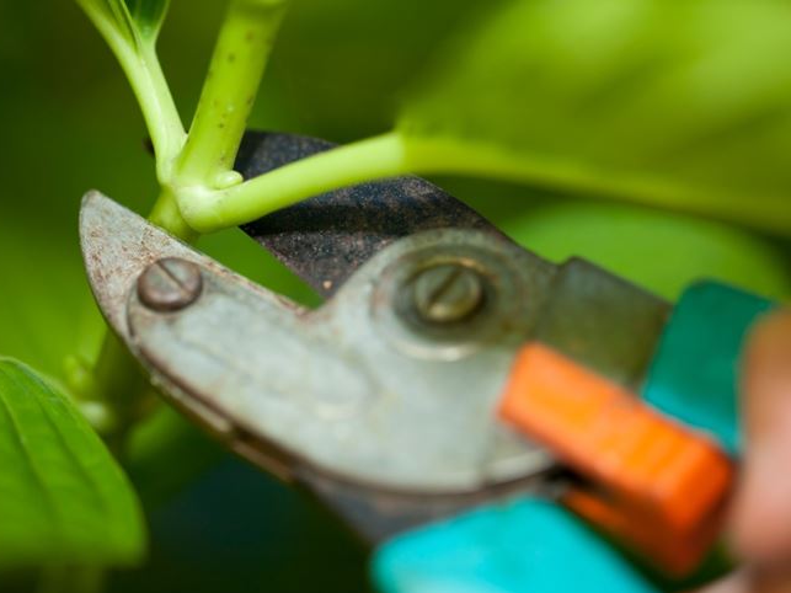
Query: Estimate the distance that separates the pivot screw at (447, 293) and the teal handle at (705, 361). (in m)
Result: 0.037 m.
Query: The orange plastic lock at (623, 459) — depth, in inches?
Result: 7.6 in.
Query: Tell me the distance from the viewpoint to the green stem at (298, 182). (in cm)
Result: 21.7 cm.
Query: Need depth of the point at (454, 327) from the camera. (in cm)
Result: 21.7 cm.
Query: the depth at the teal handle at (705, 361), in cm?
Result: 20.5 cm.
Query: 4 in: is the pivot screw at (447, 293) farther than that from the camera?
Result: Yes.
